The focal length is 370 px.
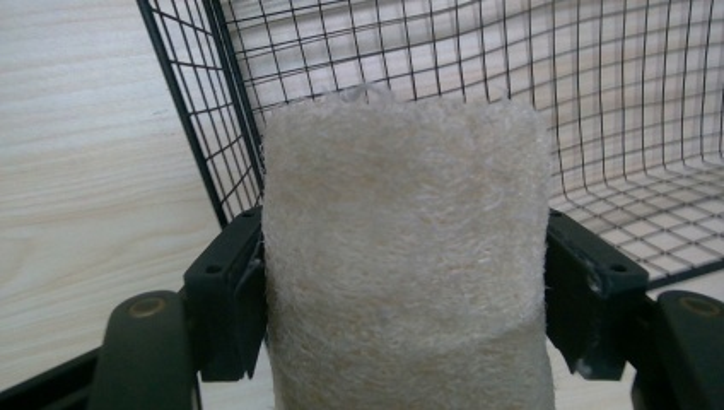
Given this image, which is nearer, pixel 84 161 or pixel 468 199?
pixel 468 199

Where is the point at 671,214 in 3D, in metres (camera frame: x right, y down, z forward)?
(0.199, 0.006, 0.237)

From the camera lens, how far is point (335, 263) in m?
0.066

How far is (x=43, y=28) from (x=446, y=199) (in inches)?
7.43

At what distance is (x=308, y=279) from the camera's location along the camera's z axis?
6.8 centimetres

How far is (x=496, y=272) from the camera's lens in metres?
0.066

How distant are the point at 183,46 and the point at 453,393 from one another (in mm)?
173

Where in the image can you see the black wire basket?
(630,103)

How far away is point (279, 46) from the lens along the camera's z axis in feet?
0.563

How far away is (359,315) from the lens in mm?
65

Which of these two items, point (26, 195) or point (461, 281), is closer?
point (461, 281)

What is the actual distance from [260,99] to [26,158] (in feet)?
0.358

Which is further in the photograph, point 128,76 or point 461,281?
point 128,76

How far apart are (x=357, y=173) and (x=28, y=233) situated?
0.651 feet

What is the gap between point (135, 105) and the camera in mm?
169

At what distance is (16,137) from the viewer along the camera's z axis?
0.165 meters

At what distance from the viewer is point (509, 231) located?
0.216ft

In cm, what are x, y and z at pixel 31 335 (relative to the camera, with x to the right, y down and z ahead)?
(-17.4, 6.9, 19.4)
